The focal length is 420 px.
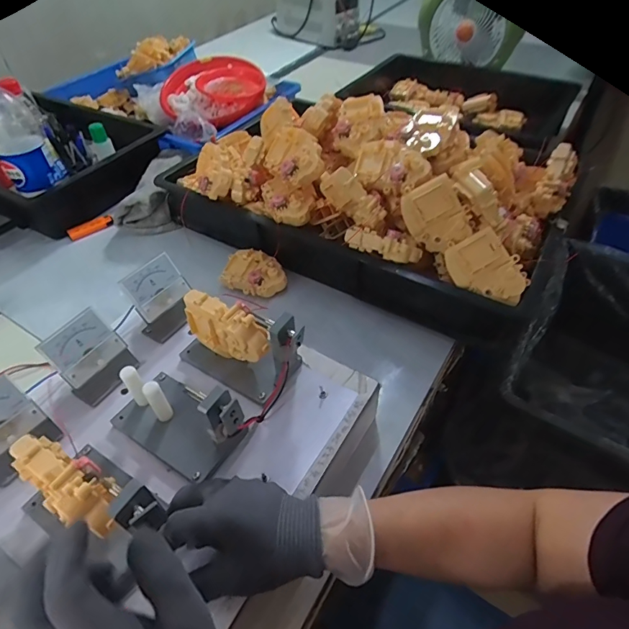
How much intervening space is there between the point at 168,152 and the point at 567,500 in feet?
2.817

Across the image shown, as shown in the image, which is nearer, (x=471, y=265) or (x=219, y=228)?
(x=471, y=265)

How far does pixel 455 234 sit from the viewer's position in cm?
52.9

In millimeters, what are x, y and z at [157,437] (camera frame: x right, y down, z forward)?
(-150, 117, 405)

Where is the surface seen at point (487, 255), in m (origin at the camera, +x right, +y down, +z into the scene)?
(0.201, -0.069, 0.493)

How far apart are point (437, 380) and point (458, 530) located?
0.234m

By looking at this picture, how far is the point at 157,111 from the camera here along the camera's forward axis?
1001 mm

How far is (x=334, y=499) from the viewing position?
1.111 feet

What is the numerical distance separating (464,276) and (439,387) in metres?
0.143

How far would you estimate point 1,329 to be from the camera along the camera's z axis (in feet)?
2.004

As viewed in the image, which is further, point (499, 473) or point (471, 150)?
point (499, 473)

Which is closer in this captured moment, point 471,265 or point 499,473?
point 471,265

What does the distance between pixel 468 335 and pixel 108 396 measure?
43.9cm

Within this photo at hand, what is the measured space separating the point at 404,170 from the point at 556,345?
635 mm

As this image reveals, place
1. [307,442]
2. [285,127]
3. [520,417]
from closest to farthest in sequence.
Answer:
[307,442]
[520,417]
[285,127]

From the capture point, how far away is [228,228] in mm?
691

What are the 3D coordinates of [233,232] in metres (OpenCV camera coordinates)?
(-0.133, -0.134, 0.694)

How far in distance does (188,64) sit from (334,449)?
1.071 metres

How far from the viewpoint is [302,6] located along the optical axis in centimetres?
143.9

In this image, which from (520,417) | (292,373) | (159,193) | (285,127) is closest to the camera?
(292,373)

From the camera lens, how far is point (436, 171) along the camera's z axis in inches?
23.27

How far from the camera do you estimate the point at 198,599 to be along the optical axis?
0.240m

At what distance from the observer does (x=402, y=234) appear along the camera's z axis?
21.56 inches
